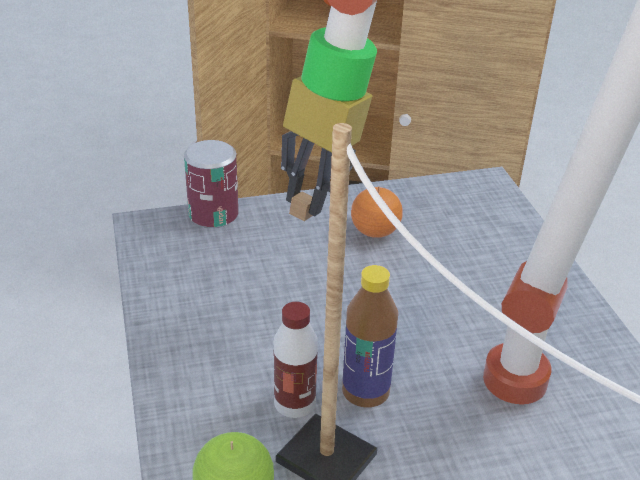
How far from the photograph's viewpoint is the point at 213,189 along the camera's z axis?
4.022 ft

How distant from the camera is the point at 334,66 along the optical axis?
2.937 ft

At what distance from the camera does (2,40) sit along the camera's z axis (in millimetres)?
3425

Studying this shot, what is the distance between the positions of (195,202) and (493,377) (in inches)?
19.58

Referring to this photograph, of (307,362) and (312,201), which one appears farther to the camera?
(312,201)

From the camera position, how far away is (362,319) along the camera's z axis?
0.929 meters

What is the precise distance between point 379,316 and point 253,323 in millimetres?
239

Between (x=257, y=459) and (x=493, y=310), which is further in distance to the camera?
(x=257, y=459)

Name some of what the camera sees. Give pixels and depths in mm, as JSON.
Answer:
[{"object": "cube", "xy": [301, 206], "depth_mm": 1024}]

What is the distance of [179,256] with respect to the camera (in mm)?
1216

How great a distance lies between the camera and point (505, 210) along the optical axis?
132.7cm

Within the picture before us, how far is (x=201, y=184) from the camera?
48.10 inches

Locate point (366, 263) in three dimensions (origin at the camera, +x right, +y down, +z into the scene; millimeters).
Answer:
(65, 33, 1215)

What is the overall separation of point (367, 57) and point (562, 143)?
2146 millimetres

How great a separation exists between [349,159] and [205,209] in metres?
0.571

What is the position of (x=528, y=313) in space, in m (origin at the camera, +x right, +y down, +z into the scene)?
(0.224, 0.079, 0.934)

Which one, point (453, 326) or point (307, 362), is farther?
point (453, 326)

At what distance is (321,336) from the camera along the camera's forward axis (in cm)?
109.5
